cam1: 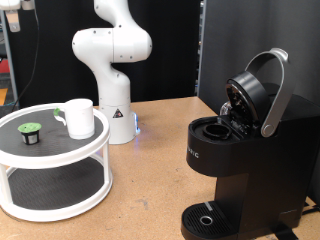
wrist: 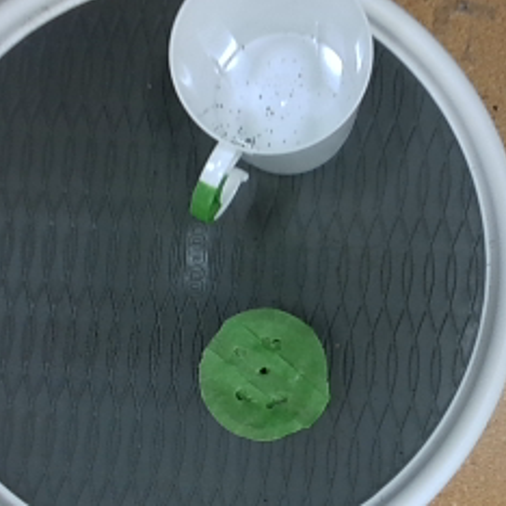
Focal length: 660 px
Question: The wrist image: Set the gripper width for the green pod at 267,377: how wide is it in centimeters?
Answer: about 5.2 centimeters

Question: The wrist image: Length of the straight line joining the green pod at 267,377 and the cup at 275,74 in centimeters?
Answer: about 13.6 centimeters

